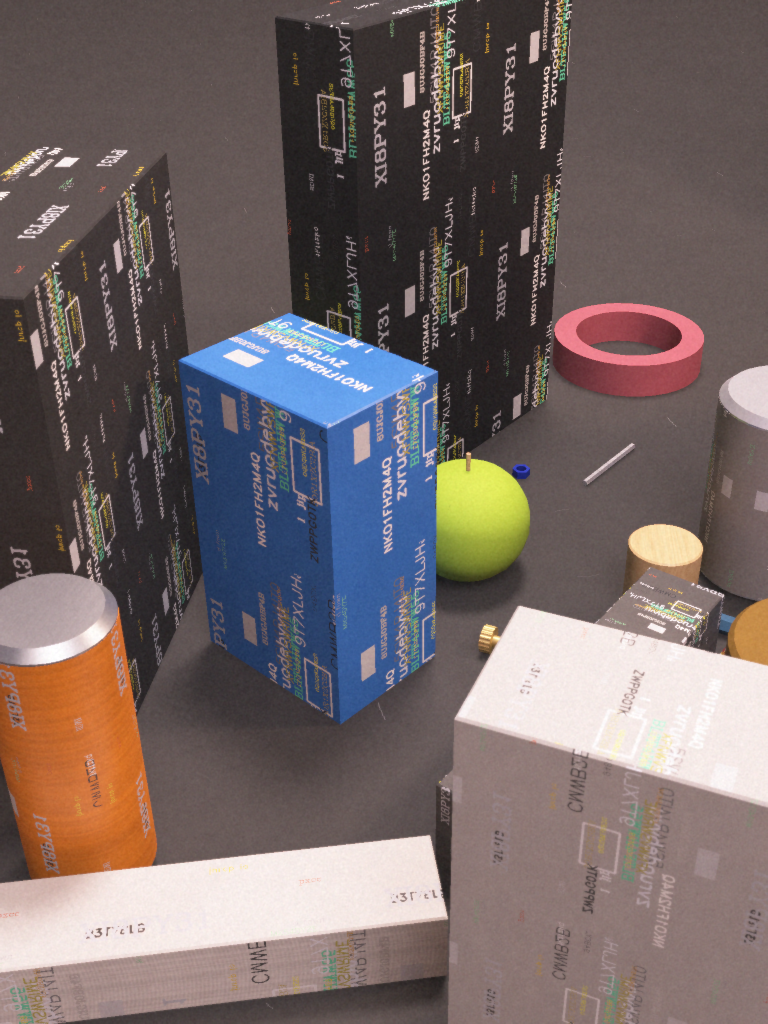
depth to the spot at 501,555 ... 660mm
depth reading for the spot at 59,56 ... 1760mm
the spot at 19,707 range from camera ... 444mm
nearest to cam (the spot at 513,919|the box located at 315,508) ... The spot at 513,919
